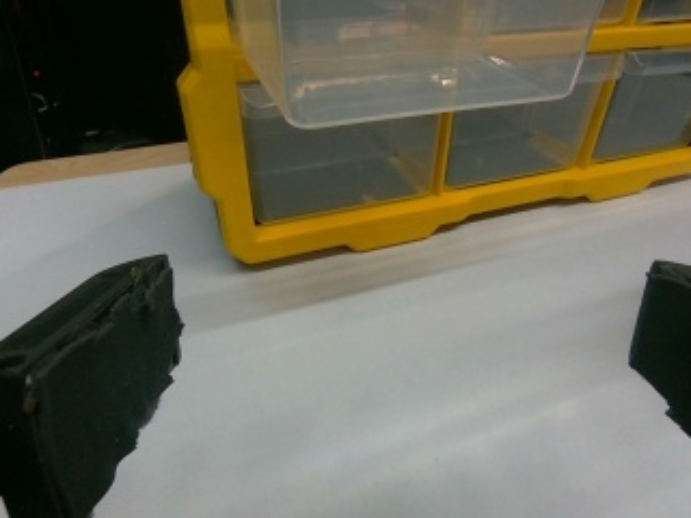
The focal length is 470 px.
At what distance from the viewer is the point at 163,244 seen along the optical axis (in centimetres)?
30.2

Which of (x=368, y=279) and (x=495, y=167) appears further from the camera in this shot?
(x=495, y=167)

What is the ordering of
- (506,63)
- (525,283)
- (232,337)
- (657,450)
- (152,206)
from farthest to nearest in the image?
(152,206) > (525,283) > (232,337) > (657,450) > (506,63)

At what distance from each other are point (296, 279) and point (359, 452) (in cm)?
11.4

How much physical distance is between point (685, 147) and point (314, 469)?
1.249ft

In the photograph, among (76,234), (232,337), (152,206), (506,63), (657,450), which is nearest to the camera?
(506,63)

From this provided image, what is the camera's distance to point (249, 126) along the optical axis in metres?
0.231

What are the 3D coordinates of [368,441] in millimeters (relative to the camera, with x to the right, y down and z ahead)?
(9, 75, 191)

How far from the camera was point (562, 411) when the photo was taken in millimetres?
201

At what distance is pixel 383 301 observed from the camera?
0.259 metres

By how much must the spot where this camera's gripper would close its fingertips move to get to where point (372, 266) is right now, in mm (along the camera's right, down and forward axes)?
(3, -3, 170)

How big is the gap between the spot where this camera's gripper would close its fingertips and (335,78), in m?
0.075

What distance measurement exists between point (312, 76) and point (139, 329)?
10.1 cm

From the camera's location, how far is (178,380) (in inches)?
8.49

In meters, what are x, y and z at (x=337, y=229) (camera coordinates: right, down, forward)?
(-0.004, -0.017, 0.278)

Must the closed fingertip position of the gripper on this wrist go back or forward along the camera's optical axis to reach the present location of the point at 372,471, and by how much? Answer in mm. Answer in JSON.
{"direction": "forward", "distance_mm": 67}

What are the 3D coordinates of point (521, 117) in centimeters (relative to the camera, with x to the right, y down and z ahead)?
(11.3, -9.1, 29.7)

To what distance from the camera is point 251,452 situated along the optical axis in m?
0.188

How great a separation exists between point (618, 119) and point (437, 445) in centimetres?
27.2

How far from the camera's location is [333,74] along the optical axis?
0.485ft

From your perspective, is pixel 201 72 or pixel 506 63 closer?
pixel 506 63

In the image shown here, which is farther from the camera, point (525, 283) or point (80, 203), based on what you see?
point (80, 203)

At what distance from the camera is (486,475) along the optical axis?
0.585 ft

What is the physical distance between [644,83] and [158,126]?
168.9 centimetres

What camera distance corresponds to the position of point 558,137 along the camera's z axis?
315 mm

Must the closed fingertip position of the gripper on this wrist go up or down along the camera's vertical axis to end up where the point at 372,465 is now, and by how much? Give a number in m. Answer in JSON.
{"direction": "down", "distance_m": 0.073}

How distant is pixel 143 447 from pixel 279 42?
16.1 cm
